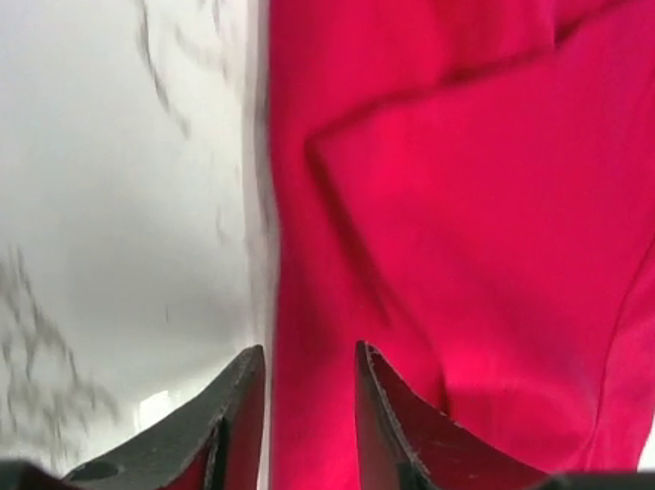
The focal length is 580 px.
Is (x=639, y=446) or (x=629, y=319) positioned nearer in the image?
(x=629, y=319)

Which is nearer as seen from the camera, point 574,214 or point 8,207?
point 8,207

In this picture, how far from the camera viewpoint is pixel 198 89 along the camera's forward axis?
0.134 metres

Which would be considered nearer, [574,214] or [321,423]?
[321,423]

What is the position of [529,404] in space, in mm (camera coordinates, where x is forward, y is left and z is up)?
(206, -72, -57)

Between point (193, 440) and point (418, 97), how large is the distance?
0.372ft

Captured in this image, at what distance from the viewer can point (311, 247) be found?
15.4cm

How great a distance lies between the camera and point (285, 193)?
148 millimetres

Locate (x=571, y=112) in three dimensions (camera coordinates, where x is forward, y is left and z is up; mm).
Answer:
(195, -80, 43)

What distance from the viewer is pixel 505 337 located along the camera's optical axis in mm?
197

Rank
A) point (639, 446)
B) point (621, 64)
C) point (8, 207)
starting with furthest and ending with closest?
point (639, 446), point (621, 64), point (8, 207)

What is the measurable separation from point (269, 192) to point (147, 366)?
0.053m

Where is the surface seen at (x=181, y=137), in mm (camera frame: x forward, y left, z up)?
(134, 33, 24)

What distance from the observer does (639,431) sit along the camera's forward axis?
269 mm

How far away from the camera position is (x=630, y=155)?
21.8 centimetres

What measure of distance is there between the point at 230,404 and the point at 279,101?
75 mm

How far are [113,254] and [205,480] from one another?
0.238ft

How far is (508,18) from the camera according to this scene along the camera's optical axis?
0.545 feet

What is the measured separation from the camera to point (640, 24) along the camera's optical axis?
0.206m

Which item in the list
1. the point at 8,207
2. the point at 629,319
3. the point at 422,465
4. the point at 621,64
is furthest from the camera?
the point at 629,319

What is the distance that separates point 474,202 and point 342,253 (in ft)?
0.164

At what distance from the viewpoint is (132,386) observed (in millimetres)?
140
